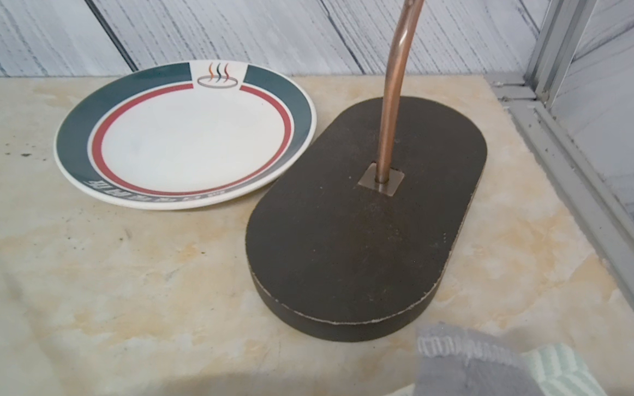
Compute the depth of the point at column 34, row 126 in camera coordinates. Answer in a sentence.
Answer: The camera is 310 mm from the point at column 34, row 126.
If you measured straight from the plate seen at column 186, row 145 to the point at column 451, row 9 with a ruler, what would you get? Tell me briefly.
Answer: About 264 mm apart.
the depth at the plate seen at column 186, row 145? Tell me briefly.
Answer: Roughly 273 mm.
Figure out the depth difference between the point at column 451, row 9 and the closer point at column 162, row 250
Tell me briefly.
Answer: Something like 128 mm.
